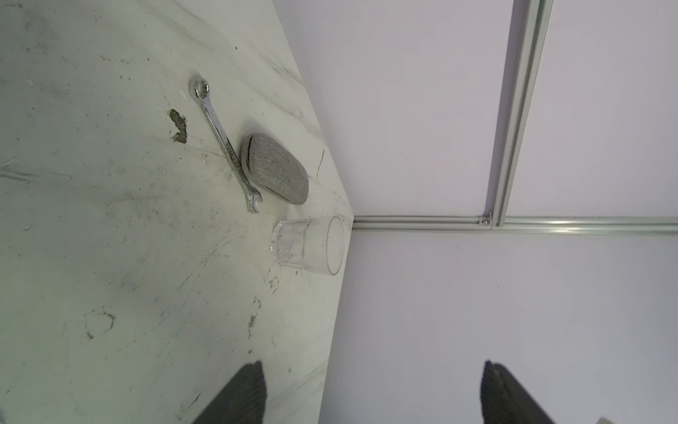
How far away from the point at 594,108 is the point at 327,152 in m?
0.512

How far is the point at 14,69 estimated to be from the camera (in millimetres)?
227

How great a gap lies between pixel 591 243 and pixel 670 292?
17.4cm

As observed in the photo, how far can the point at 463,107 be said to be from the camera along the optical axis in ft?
2.017

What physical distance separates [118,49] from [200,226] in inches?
6.53

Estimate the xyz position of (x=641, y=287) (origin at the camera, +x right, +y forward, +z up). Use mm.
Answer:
(689, 711, -160)

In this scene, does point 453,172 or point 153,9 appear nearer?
point 153,9

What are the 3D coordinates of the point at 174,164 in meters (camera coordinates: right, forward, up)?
(-0.154, 0.346, 0.044)

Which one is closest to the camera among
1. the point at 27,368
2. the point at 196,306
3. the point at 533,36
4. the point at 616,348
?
the point at 27,368

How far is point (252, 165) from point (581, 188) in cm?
71.3

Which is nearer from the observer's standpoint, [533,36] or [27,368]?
[27,368]

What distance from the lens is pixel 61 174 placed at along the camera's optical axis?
0.833 ft

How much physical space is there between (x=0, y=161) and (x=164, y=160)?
0.119 m

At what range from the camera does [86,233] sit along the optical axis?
0.271 metres

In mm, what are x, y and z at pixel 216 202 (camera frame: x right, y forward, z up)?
(-134, 403, 12)

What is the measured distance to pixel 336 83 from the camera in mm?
625

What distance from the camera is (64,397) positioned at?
26.3cm

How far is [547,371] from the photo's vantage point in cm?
69.2

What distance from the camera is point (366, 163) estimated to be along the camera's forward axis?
0.793m

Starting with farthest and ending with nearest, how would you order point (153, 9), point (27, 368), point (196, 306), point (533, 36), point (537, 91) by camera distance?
point (537, 91), point (533, 36), point (196, 306), point (153, 9), point (27, 368)

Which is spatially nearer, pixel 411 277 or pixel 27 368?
pixel 27 368

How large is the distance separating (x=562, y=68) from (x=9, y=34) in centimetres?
63.2

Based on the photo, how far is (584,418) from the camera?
0.639 metres
